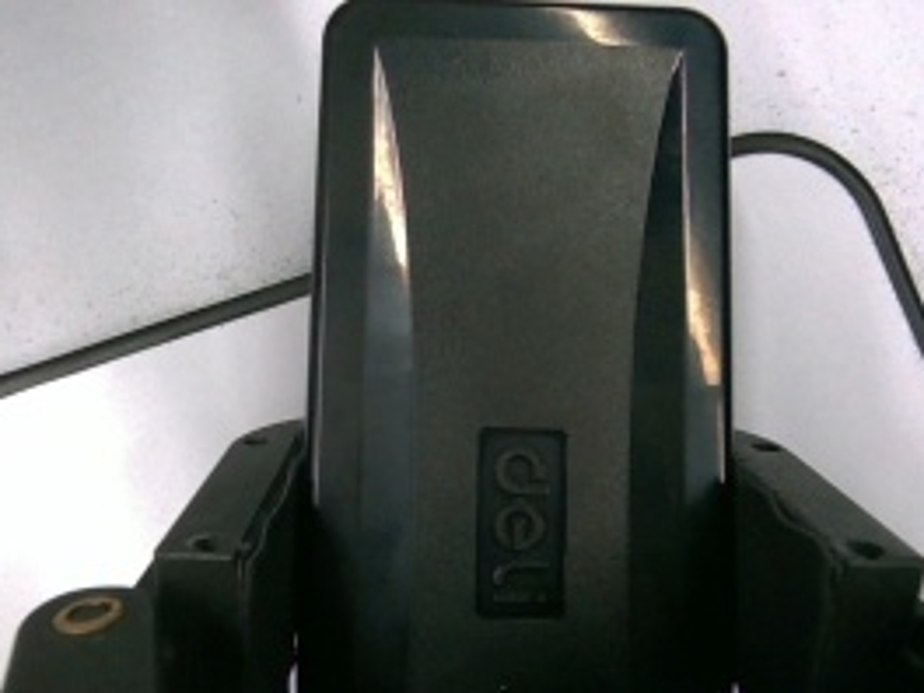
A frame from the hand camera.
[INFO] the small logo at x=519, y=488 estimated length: 1.8 cm
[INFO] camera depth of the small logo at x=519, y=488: 7.7 cm
